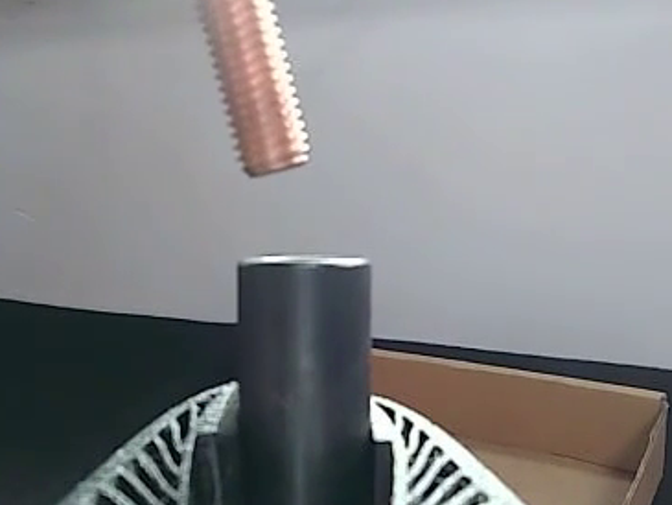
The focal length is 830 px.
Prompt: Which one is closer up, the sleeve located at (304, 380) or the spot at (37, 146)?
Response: The sleeve located at (304, 380)

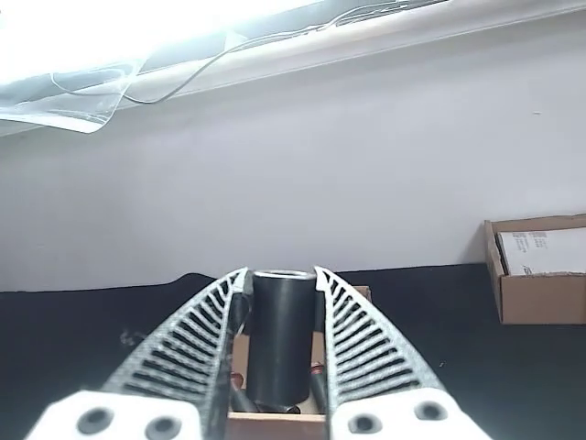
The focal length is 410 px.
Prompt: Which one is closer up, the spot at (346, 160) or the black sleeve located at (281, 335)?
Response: The black sleeve located at (281, 335)

